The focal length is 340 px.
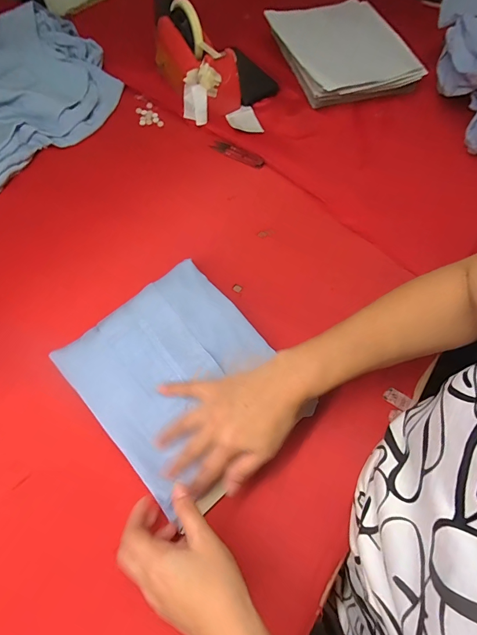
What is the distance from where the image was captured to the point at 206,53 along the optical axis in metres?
0.574

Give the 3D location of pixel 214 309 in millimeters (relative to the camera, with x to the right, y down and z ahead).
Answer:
(-29, -10, 413)

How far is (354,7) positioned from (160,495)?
3.042ft

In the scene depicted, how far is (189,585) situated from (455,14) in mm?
886

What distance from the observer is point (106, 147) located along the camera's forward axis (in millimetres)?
599

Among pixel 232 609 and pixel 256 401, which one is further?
pixel 256 401

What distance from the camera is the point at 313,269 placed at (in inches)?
19.47

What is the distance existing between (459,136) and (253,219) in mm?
382

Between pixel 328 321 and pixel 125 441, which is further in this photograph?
pixel 328 321

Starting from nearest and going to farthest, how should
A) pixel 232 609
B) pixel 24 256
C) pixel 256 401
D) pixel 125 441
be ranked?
1. pixel 232 609
2. pixel 256 401
3. pixel 125 441
4. pixel 24 256

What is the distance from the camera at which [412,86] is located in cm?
63.0

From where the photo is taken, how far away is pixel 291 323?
1.450 ft

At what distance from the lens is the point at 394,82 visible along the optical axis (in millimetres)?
622

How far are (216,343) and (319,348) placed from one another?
0.397ft

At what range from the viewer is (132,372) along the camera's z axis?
38.1 cm

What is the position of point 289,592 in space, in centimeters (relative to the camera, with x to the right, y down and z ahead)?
(4.9, 26.6, 33.2)

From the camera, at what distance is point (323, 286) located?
0.479 m

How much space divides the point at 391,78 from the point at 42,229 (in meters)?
0.649

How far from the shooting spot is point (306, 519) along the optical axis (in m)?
0.364

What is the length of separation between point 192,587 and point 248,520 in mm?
114

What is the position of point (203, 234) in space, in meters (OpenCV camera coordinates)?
(-0.053, -0.125, 0.518)

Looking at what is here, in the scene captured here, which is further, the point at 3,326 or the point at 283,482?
the point at 3,326

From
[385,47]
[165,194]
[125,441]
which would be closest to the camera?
[125,441]
